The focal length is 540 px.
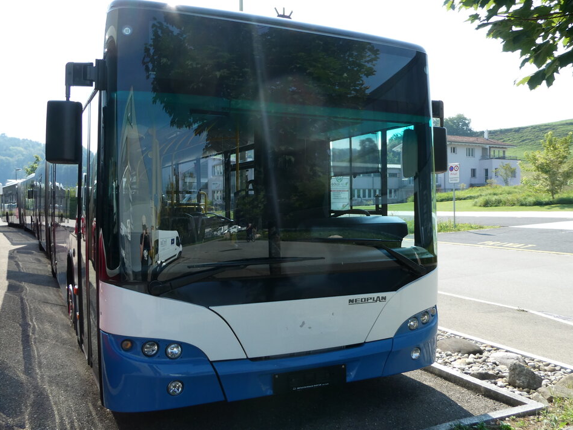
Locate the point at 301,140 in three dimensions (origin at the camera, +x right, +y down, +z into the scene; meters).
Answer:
(0.11, -0.55, 4.03)

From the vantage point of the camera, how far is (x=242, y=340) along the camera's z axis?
369 cm

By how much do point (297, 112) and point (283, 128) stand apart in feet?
0.53

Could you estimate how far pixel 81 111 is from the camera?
3722mm

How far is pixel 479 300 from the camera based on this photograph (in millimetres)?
9732

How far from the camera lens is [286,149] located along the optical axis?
3950 mm

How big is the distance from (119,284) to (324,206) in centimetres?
162

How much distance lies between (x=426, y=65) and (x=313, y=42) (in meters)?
1.13

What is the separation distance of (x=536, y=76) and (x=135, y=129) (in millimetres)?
2659

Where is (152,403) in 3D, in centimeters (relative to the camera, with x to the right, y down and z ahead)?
(-88, 124, 349)

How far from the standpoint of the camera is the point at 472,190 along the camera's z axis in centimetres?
6751

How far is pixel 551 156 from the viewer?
48708 mm

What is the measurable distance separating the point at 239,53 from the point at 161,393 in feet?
7.90

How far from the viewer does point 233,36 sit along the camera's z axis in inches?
151

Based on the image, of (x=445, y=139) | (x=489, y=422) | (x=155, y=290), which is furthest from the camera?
(x=445, y=139)

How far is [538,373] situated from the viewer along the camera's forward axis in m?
5.46

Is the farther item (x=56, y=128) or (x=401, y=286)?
(x=401, y=286)

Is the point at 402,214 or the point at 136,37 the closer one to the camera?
the point at 136,37

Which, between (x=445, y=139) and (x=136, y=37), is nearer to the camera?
(x=136, y=37)

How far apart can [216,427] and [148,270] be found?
1.51m

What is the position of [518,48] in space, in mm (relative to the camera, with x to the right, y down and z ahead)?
(1505, -1084, 3603)

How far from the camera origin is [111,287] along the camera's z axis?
11.5 ft

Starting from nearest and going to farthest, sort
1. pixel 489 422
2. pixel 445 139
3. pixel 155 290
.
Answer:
pixel 155 290
pixel 489 422
pixel 445 139
